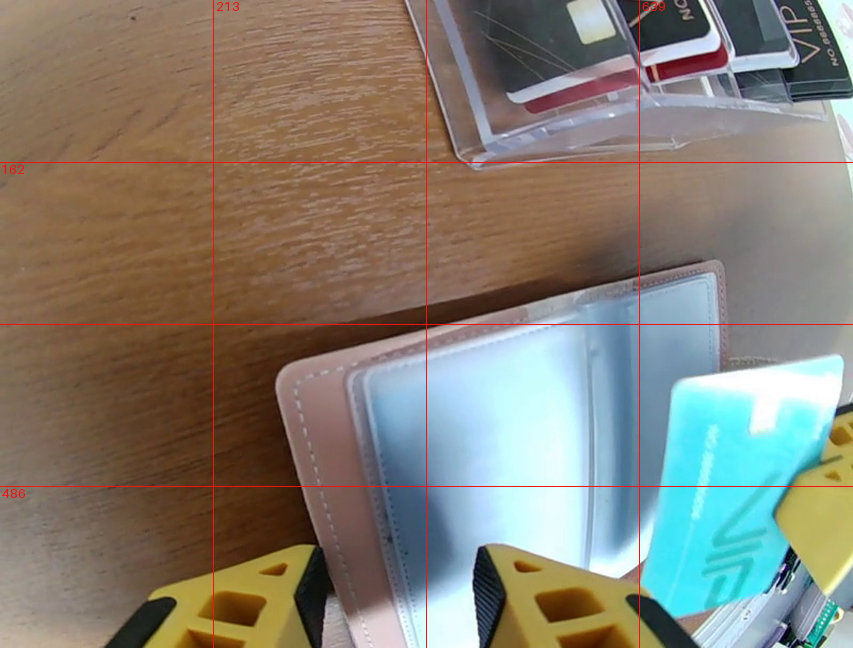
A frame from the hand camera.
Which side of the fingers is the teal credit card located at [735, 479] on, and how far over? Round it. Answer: right 3 inches
